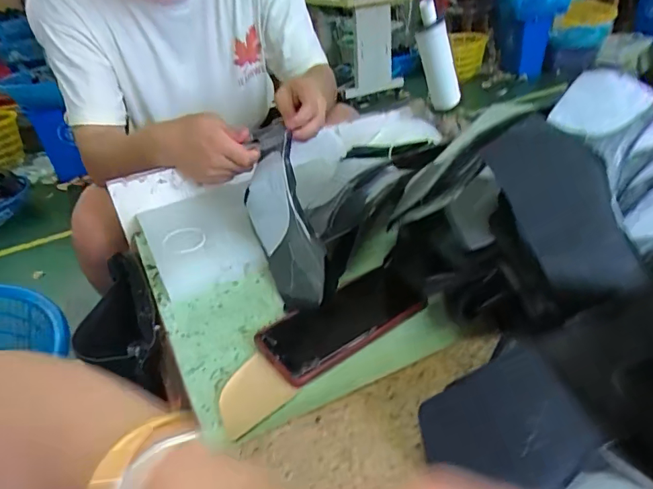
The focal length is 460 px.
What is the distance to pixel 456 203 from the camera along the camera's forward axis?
0.428 meters

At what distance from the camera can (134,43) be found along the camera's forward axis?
0.791 m

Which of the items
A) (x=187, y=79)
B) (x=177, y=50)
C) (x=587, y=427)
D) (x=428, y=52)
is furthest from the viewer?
(x=187, y=79)

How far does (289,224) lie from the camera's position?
51.4 centimetres

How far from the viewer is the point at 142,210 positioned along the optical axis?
2.084 ft

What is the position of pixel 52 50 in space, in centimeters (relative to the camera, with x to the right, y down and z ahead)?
(-42.2, -29.9, 70.3)

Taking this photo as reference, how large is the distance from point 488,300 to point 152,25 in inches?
27.49

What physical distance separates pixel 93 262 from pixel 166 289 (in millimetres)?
362

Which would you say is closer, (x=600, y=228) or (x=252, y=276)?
(x=600, y=228)

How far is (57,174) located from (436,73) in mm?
2117

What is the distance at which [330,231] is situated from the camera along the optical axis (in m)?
0.523

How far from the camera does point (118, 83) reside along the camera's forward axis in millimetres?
757

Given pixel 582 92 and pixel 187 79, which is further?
pixel 187 79

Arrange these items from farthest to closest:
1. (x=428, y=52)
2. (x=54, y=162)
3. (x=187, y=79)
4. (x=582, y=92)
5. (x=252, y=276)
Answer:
1. (x=54, y=162)
2. (x=187, y=79)
3. (x=428, y=52)
4. (x=252, y=276)
5. (x=582, y=92)

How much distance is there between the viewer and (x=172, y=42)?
80.7cm

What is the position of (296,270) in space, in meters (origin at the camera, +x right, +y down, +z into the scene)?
(-0.033, 0.028, 0.498)

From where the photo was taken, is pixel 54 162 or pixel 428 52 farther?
pixel 54 162

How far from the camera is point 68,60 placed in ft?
2.302

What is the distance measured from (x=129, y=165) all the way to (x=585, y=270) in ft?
1.944

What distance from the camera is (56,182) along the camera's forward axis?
2.281 meters

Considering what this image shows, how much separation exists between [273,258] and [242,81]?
1.802 feet

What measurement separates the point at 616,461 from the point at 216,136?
1.665 ft

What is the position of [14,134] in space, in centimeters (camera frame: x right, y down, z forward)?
(-162.4, -57.5, 237.5)
